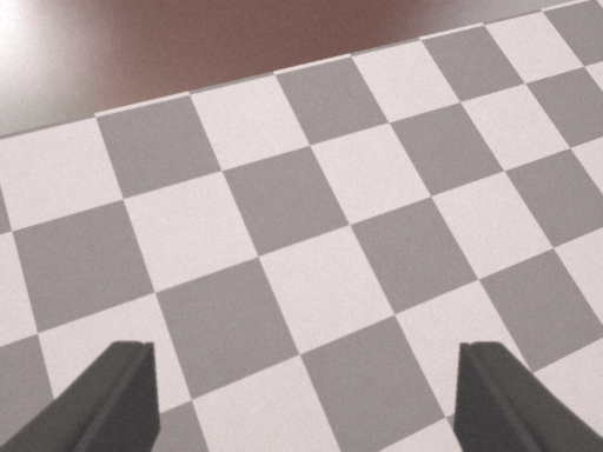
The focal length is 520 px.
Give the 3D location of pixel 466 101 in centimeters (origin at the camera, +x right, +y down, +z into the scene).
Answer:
(7.2, -5.4, 22.6)

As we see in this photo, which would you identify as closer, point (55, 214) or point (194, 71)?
point (55, 214)

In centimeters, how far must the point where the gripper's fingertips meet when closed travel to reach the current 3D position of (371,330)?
6.9

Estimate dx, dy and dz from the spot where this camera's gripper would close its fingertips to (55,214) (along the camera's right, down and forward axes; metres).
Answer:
(-0.084, -0.038, 0.065)

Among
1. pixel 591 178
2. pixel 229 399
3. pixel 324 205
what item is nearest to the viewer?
pixel 229 399

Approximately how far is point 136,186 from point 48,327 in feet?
0.181

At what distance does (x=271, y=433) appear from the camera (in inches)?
6.19

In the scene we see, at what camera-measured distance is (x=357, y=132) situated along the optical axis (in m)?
0.209

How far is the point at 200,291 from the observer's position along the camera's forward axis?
0.564 feet

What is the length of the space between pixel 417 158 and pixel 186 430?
13.2cm

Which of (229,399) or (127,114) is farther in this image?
(127,114)

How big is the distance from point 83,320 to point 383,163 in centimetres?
12.3

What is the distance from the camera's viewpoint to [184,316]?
16.8 centimetres

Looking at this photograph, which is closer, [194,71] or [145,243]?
[145,243]

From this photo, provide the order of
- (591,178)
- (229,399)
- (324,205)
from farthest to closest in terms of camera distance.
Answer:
(591,178)
(324,205)
(229,399)

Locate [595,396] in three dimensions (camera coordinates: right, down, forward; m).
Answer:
(0.102, 0.059, 0.179)

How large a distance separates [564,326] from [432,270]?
0.052 metres

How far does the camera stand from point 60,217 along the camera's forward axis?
0.175 meters

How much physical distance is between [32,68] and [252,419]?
0.508 feet

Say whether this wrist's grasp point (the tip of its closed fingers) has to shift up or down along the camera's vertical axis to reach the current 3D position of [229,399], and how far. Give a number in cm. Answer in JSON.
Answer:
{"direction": "down", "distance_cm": 1.9}

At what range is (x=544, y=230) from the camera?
20.4 cm

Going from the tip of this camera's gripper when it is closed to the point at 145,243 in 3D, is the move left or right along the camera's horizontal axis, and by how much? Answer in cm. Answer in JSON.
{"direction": "left", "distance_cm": 5.4}

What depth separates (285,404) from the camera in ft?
0.530

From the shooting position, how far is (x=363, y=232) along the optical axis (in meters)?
0.191

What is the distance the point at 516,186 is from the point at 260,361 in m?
0.126

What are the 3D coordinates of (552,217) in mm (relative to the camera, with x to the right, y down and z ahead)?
(101, -4, 207)

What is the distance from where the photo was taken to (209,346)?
16.5 cm
